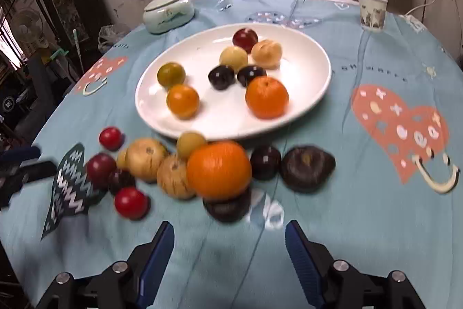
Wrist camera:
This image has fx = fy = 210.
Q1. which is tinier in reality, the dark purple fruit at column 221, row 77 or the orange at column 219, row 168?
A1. the dark purple fruit

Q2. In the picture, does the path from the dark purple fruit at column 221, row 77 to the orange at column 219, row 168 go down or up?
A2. down

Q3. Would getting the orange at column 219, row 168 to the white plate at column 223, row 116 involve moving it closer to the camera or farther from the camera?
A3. farther

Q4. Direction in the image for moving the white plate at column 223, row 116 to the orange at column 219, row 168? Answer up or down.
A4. down

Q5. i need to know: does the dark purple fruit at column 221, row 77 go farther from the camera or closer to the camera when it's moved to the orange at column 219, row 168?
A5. closer

